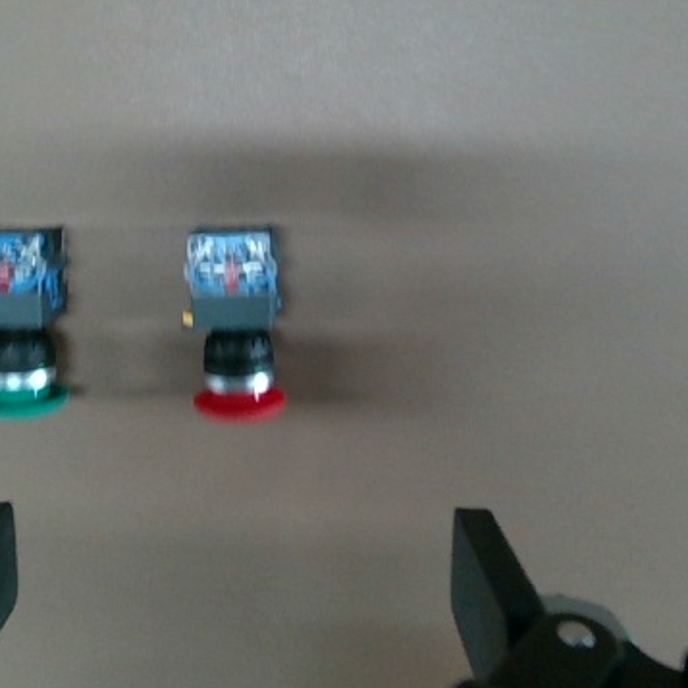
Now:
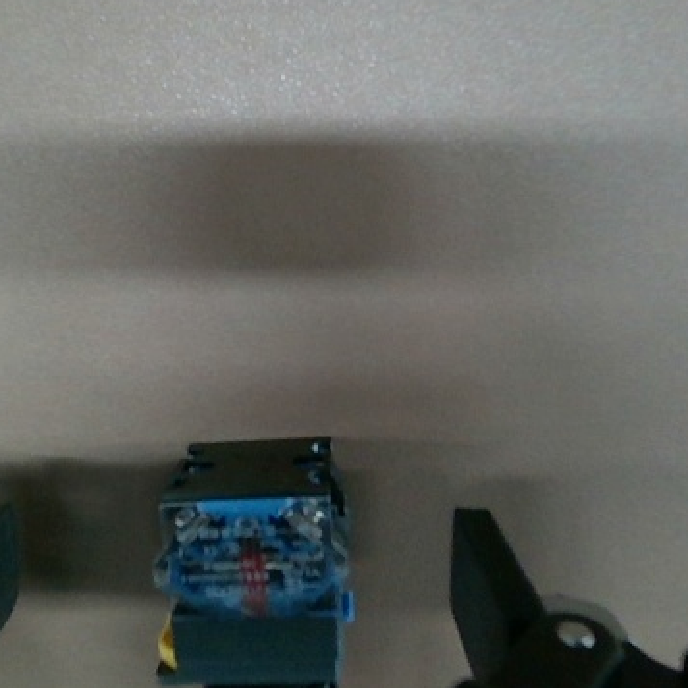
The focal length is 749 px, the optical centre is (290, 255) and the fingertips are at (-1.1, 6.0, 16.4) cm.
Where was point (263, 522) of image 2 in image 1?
[236, 246]
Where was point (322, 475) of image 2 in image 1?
[266, 228]
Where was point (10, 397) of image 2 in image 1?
[107, 198]
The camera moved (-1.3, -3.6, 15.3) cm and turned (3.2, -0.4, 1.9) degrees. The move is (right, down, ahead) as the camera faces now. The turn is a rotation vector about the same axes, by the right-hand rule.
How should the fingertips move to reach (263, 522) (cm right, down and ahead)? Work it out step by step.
Match in image 1: (236, 246)
Lens distortion: small
With the camera's turn undone = (236, 246) rotated by (-3.2, 0.4, -1.9) degrees = (242, 290)
Disparity in y = 290 - 522 = -232 px
Pixels from centre = 290 - 255 = 35 px
Depth = (focal length * move down - pixels from centre * move ahead) / disparity = (749 * (-3.6) - 35 * 15.3) / (-232) = (-2696.4 - 535.5) / (-232) = -3231.9 / (-232) = 13.9 cm
Right of the camera = (x - centre x) * depth / focal length = (263 - 290) * 13.9 / 749 = -0.5 cm
Down from the camera = (y - centre y) * depth / focal length = (522 - 255) * 13.9 / 749 = 5.0 cm
From the fingertips = (right, down, depth) - fingertips = (-0.5, 5.0, 13.9) - (-1.1, 6.0, 16.4) = (0.6, -1.0, -2.5) cm
Would closing now pinch that exact spot? maybe
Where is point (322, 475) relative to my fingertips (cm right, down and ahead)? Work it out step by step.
Match in image 1: (266, 228)
Lens distortion: small
With the camera's turn undone = (266, 228) rotated by (-3.2, 0.4, -1.9) degrees = (271, 271)
Disparity in y = 271 - 475 = -204 px
Pixels from centre = 271 - 255 = 16 px
Depth = (focal length * move down - pixels from centre * move ahead) / disparity = (749 * (-3.6) - 16 * 15.3) / (-204) = (-2696.4 - 244.8) / (-204) = -2941.2 / (-204) = 14.4 cm
Right of the camera = (x - centre x) * depth / focal length = (322 - 290) * 14.4 / 749 = 0.6 cm
Down from the camera = (y - centre y) * depth / focal length = (475 - 255) * 14.4 / 749 = 4.2 cm
From the fingertips = (right, down, depth) - fingertips = (0.6, 4.2, 14.4) - (-1.1, 6.0, 16.4) = (1.7, -1.8, -2.0) cm
Would closing now pinch that exact spot? no
